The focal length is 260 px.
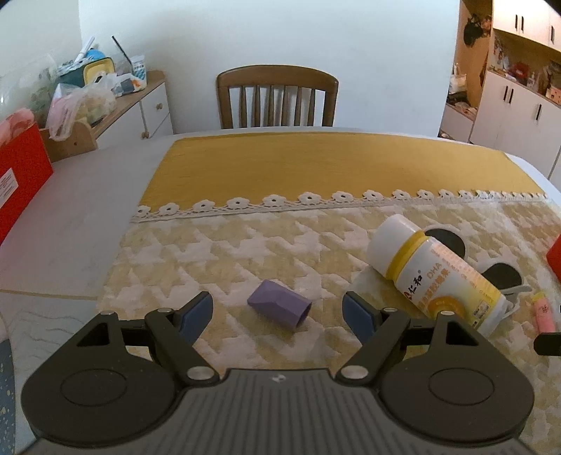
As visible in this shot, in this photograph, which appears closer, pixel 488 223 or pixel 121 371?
pixel 121 371

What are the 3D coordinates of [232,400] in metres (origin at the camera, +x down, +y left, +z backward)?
(0.036, 0.010, -0.048)

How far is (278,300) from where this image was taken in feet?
0.516

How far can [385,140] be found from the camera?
14.40 inches

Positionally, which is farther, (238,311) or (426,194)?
(426,194)

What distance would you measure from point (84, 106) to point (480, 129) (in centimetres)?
279.9

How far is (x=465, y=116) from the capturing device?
1.950 metres

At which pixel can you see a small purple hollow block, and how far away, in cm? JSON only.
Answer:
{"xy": [281, 308], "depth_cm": 15.4}

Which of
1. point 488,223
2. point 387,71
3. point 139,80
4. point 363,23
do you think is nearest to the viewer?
point 488,223

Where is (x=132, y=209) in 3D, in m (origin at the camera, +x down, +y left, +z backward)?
(-0.025, 0.154, -0.247)

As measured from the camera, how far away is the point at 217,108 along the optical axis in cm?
93.6

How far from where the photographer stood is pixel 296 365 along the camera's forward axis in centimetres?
13.9

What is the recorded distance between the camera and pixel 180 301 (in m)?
0.170

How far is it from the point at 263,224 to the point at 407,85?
1.123 m

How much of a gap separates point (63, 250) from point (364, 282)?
0.942 feet

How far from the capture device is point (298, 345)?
0.489 feet

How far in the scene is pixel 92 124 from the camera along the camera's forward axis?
409 millimetres

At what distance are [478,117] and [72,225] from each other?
284.3 cm
